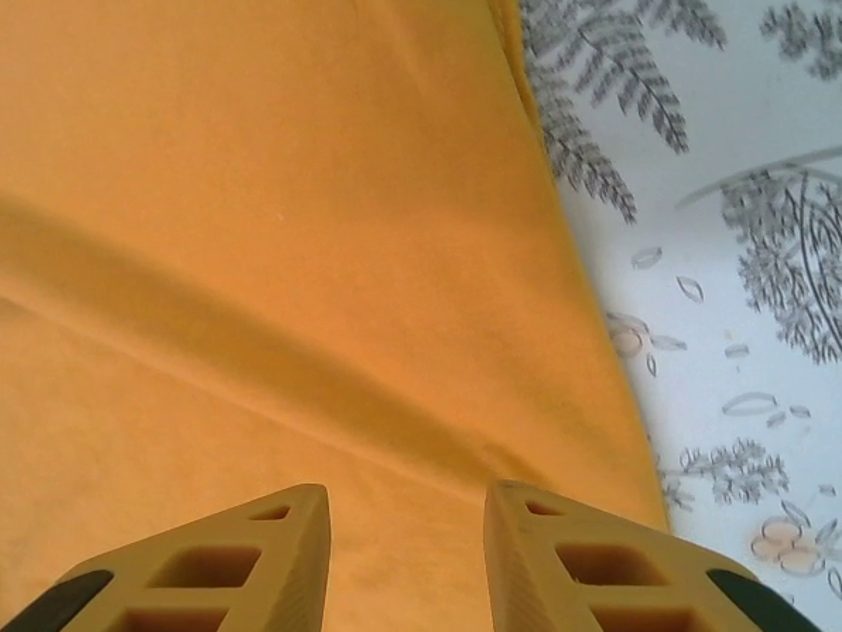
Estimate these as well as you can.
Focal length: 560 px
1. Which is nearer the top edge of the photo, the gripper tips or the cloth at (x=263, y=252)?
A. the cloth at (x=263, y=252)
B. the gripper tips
A. the cloth at (x=263, y=252)
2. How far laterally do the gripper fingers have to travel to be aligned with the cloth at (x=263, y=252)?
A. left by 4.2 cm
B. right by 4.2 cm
A. left by 4.2 cm
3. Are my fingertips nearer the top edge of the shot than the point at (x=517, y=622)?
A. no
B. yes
B. yes
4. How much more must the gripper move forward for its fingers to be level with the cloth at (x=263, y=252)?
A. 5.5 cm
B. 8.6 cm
B. 8.6 cm
